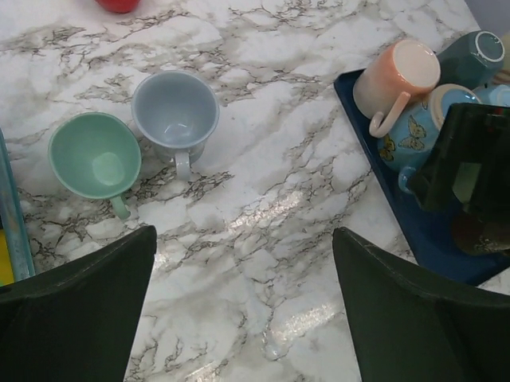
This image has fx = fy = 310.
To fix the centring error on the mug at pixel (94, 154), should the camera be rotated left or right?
Left.
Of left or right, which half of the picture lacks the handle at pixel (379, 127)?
Left.
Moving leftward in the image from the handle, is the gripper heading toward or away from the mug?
Toward.
